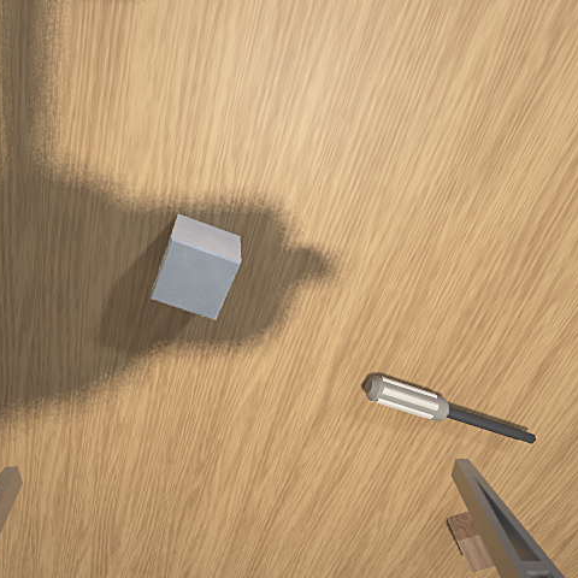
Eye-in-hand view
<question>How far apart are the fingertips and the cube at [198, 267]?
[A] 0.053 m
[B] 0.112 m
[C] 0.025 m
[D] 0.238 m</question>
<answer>B</answer>
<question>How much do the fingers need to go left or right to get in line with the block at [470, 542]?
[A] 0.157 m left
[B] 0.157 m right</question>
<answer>B</answer>
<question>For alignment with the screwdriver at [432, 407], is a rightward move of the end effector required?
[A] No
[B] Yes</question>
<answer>B</answer>
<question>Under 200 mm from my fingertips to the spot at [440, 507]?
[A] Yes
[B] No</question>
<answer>B</answer>
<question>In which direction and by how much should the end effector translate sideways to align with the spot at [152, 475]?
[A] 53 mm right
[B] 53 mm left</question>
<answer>B</answer>
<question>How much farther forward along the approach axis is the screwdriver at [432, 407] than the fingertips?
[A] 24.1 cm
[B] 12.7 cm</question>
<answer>B</answer>
